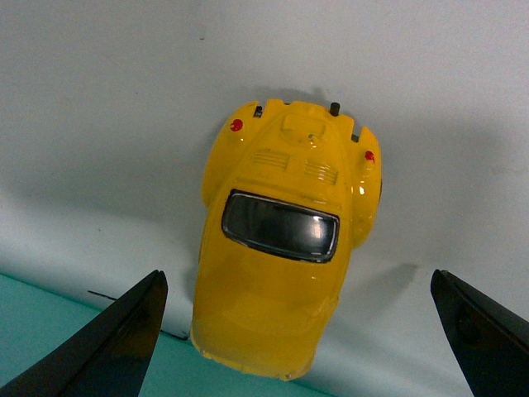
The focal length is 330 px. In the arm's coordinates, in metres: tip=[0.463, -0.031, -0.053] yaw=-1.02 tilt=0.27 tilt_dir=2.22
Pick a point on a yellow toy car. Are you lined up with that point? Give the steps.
Yellow toy car: pixel (277, 249)
Where the gripper would land: (293, 272)
Offset right in the image ≈ -0.003 m
Offset up in the image ≈ 0.023 m
Image right, in the arm's axes = (cos(yaw), sin(yaw)) = (cos(-1.02), sin(-1.02)) = (0.523, -0.852)
Image up, in the arm's axes = (-sin(yaw), cos(yaw)) = (0.852, 0.523)
Move = offset right × image right + offset up × image up = -0.003 × (0.523, -0.852) + 0.023 × (0.852, 0.523) = (0.018, 0.015) m
New position = tip + move = (0.463, -0.031) + (0.018, 0.015) = (0.481, -0.016) m
Length of the move = √(0.018² + 0.015²) = 0.023 m
Lined up (within 0.02 m)? 0.023 ≥ 0.02, so no
